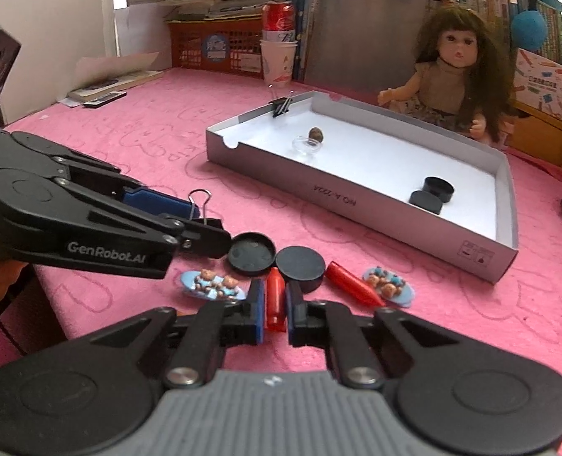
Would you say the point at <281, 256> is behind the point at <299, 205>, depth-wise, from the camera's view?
no
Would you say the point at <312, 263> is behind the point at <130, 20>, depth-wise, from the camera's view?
no
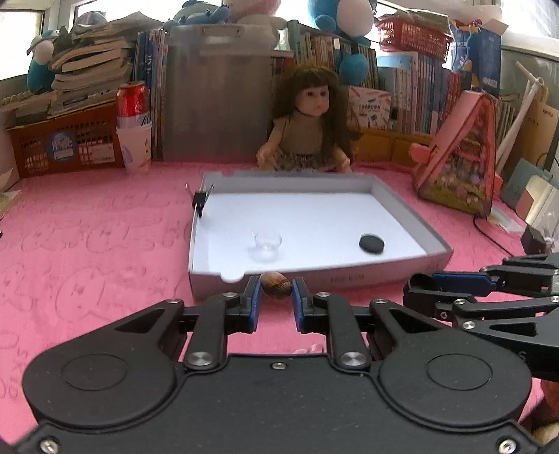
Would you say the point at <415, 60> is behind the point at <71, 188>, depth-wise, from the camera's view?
yes
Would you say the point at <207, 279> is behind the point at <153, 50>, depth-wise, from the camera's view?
no
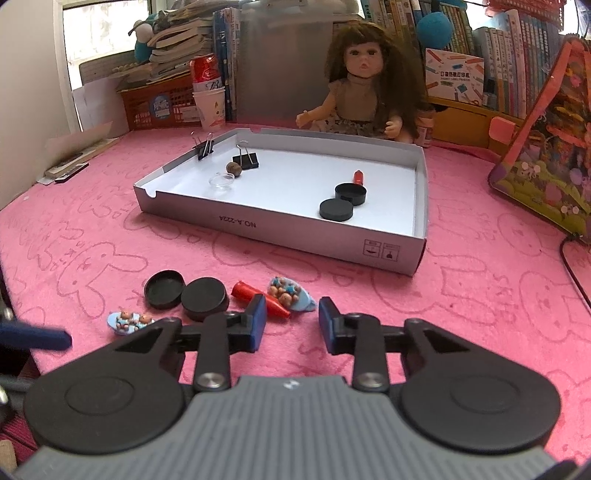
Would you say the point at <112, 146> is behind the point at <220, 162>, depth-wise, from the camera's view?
yes
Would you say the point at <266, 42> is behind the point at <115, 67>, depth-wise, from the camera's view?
no
